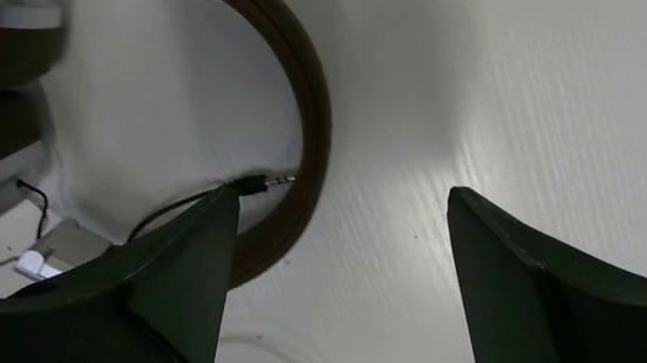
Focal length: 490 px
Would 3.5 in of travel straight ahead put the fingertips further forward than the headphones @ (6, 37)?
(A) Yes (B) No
(A)
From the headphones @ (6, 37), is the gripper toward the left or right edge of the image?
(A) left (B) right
(B)
